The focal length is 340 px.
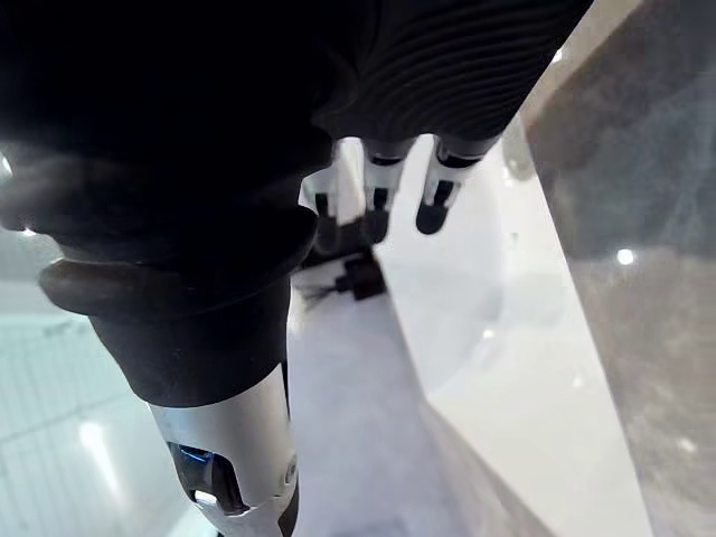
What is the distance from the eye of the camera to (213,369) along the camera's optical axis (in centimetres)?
6.6

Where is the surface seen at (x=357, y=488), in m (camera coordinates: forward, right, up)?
(0.436, 0.013, -0.268)

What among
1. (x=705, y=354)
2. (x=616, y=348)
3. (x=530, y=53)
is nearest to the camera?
(x=530, y=53)

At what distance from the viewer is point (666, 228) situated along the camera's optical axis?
14.4 cm

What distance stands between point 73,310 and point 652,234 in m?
0.21

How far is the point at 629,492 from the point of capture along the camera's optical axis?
6.28 inches

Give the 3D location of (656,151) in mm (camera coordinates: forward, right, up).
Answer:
(146, 137, 58)

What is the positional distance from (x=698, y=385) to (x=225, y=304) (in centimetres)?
17.9

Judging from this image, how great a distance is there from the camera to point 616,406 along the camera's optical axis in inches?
6.71

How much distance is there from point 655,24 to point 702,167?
2.61 inches

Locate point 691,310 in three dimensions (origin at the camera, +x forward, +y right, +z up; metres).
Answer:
(0.135, 0.141, -0.012)

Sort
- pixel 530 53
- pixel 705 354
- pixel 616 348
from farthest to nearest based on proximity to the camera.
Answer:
pixel 616 348 → pixel 705 354 → pixel 530 53

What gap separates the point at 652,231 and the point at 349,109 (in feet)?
0.52

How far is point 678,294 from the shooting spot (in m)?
0.14

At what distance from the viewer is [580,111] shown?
0.590 ft

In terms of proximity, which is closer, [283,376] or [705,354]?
[283,376]

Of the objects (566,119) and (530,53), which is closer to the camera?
(530,53)

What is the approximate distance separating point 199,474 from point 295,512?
0.04 m

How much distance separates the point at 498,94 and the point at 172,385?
3.43 inches

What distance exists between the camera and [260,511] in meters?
0.09

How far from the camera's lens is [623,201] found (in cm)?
16.2

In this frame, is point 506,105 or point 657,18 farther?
point 657,18

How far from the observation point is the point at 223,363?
0.07 meters
